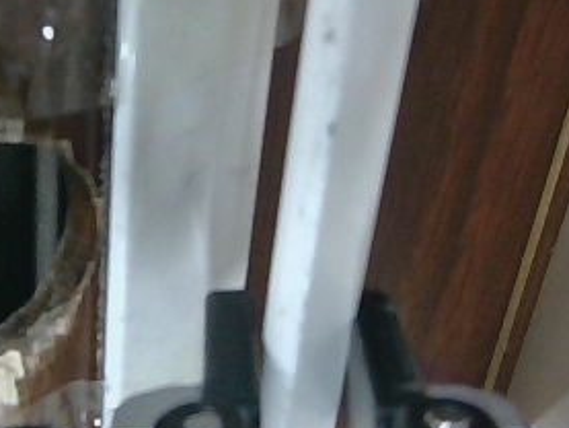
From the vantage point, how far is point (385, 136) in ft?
0.42

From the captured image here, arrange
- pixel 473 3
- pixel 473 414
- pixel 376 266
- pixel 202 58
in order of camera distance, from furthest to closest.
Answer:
pixel 376 266, pixel 473 3, pixel 202 58, pixel 473 414

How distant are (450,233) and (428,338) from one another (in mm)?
37

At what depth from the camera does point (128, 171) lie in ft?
0.48

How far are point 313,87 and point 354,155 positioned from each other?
0.01m

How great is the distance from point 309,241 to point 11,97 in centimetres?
4.5

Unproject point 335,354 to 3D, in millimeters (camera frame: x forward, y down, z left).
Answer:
(147, 21, -8)

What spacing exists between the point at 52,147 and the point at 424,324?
0.495 ft

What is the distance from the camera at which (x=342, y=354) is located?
0.485ft

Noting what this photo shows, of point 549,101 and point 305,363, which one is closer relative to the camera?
point 305,363

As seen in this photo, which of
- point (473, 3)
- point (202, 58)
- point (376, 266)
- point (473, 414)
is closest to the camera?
point (473, 414)

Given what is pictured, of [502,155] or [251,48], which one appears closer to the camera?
[251,48]

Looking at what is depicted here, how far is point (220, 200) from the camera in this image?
0.16 m

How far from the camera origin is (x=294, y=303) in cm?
13.8

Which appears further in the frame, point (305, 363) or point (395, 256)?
point (395, 256)

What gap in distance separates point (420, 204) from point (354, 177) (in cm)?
10.5

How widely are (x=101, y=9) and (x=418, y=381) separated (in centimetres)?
6.5

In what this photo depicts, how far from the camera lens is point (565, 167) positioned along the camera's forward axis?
0.28 metres

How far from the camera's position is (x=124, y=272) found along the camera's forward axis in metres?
0.15

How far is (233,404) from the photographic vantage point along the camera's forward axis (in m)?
0.12

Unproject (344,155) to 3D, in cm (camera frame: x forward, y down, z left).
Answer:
(12.7, -0.8, -0.8)

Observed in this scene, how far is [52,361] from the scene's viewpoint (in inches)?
6.26

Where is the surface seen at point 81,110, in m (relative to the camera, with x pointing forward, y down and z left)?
(0.137, -0.015, 0.029)
